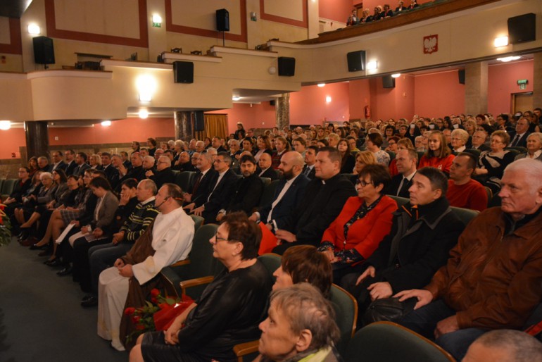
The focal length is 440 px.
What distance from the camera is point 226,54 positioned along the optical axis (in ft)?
37.5

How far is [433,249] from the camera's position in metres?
2.16

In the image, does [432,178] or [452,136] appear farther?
[452,136]

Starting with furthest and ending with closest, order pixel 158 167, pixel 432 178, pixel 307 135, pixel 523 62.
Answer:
pixel 523 62, pixel 307 135, pixel 158 167, pixel 432 178

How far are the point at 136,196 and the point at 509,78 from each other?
1392 centimetres

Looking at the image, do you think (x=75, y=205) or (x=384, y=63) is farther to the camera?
(x=384, y=63)

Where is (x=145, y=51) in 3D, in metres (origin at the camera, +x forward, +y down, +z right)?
(11.43, -3.38, -3.27)

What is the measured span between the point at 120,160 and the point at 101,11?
19.5ft

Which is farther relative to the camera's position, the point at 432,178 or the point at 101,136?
the point at 101,136

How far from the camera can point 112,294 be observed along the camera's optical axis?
296cm

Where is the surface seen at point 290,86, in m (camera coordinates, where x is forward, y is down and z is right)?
(12.48, -2.69, 0.55)

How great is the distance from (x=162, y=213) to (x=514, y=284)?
2.26 metres

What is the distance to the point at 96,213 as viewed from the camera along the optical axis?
4312 millimetres

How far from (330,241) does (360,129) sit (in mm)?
8361

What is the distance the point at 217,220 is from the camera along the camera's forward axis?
443 centimetres

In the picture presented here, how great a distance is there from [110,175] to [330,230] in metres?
4.97

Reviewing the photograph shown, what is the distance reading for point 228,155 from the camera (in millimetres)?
4805

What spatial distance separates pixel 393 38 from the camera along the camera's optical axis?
10547 mm

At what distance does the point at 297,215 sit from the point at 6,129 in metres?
9.98

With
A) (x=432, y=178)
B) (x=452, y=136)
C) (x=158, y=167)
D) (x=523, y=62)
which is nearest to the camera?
(x=432, y=178)

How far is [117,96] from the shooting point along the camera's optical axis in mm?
9781

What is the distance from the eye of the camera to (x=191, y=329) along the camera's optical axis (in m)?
1.91

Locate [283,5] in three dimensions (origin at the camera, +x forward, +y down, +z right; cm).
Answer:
(1399, -559, 39)
